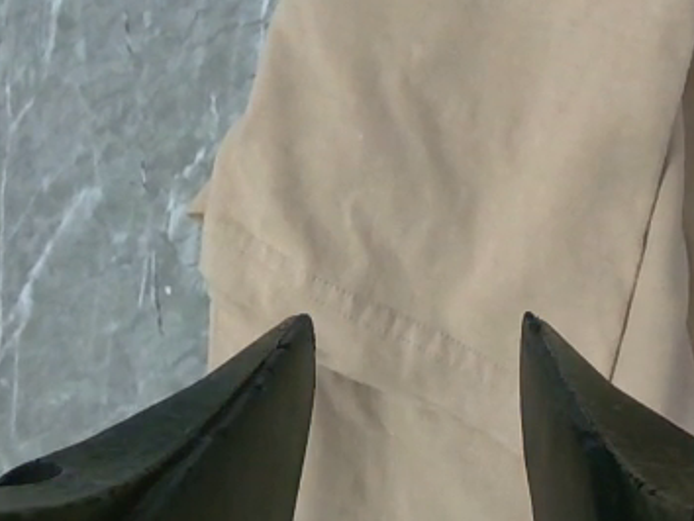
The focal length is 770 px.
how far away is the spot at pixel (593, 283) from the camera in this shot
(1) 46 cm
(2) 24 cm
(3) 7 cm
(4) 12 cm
(2)

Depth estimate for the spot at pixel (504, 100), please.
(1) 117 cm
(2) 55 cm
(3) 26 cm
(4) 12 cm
(3)

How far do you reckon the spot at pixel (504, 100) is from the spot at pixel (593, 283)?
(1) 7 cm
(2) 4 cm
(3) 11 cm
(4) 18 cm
(1)

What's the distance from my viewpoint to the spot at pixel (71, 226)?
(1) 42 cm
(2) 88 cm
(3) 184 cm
(1)

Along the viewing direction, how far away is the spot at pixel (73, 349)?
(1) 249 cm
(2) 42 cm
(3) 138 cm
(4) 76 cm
(2)

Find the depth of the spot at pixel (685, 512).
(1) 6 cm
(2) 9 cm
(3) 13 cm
(1)

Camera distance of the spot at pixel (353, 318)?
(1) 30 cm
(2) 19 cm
(1)

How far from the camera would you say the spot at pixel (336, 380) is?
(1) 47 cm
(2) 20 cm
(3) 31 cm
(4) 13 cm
(3)

